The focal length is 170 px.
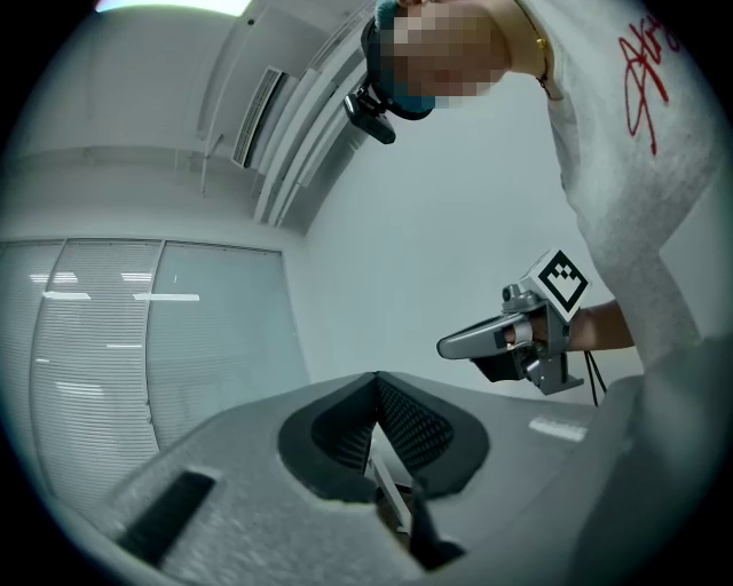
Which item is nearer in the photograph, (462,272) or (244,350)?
(462,272)

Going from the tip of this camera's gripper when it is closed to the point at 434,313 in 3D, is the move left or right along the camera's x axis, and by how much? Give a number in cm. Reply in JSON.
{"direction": "right", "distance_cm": 32.3}

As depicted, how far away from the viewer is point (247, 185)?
1.839 metres

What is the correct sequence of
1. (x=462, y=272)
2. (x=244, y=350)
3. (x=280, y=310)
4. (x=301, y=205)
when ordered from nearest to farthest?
(x=462, y=272)
(x=244, y=350)
(x=280, y=310)
(x=301, y=205)

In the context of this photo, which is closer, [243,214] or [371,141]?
[371,141]

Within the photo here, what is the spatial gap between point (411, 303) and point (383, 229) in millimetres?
539

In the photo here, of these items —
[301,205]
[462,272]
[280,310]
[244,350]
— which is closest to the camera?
[462,272]

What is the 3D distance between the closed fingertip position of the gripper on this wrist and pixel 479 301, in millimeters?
749

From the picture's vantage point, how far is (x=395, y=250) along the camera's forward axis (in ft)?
3.407

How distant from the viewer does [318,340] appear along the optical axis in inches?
59.10

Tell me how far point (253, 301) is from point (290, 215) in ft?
4.390

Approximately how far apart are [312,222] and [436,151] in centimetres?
154.6

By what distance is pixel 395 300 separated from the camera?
102.0cm

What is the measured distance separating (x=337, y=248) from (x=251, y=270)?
0.846 meters

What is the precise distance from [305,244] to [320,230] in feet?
1.184

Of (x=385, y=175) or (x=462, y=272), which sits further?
(x=385, y=175)

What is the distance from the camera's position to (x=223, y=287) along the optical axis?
120.1 centimetres

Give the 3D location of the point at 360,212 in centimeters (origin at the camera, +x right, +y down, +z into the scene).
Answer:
(-7.2, -64.2, 130.2)

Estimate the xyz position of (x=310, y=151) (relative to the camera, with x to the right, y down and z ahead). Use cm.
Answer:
(-54.8, -133.0, 131.5)

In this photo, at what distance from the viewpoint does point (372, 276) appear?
116.9cm

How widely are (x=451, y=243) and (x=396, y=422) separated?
86.3 centimetres

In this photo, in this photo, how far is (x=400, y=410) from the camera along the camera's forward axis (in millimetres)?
84

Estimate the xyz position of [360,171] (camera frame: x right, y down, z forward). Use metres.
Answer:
(-0.080, -1.069, 1.334)

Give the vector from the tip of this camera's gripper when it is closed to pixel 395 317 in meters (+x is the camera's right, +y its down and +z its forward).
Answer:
(0.149, 0.096, 0.904)

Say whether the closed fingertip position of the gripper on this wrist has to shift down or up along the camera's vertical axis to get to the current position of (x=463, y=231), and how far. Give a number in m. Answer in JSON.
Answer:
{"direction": "up", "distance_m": 0.345}

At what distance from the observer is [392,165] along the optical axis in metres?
1.073

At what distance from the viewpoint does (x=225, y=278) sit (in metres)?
1.238
